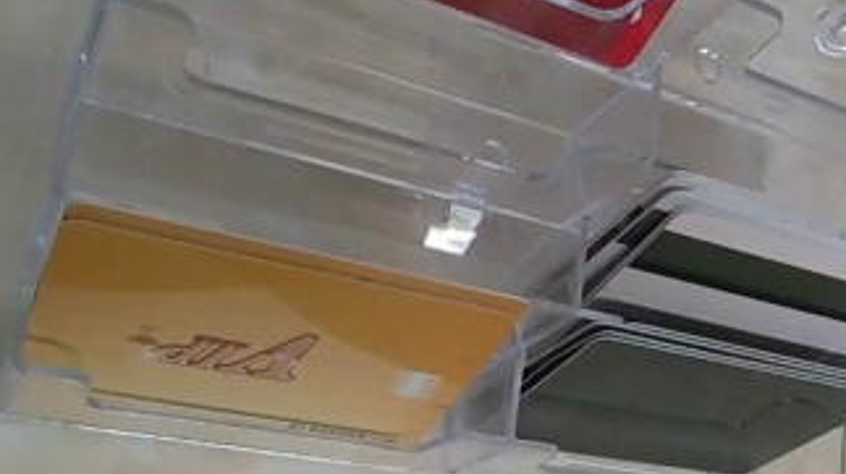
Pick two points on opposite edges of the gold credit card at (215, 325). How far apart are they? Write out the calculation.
True size ≈ 8.4 cm
Edges: (41, 289), (472, 379)
Apparent size = √((472 − 41)² + (379 − 289)²) = 440 px
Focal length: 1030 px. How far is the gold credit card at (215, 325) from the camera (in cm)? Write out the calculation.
Distance = focal length × true size / apparent size = 1030 × 8.4 / 440 = 19.7 cm
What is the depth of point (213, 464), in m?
0.217
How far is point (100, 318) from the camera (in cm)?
18.1
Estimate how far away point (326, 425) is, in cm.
22.1
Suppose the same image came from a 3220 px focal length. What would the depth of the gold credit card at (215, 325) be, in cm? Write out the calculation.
Distance = focal length × true size / apparent size = 3220 × 8.4 / 440 = 61.5 cm
